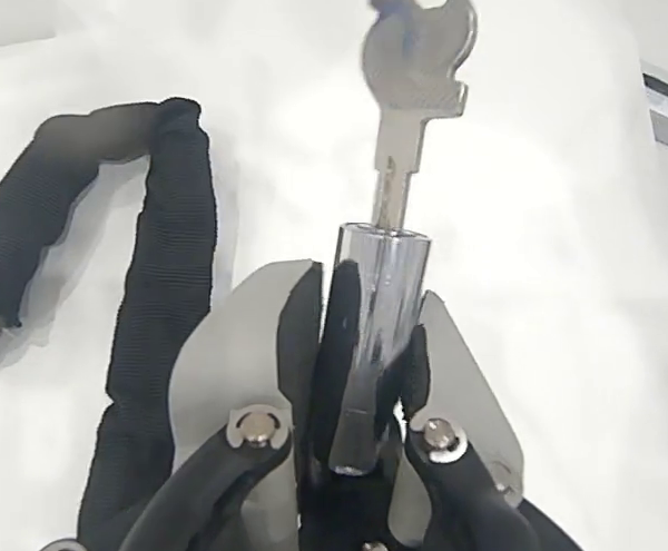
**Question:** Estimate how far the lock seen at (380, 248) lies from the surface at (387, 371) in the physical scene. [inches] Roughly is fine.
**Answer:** 1

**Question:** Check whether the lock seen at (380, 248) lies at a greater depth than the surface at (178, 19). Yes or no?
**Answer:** No

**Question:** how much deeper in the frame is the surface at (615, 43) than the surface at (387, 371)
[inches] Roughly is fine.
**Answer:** 9

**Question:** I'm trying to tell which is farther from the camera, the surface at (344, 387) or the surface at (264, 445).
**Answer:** surface at (344, 387)

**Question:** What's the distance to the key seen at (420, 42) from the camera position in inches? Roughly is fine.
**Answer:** 4

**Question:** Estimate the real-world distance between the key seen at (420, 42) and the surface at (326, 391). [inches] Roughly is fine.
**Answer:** 3

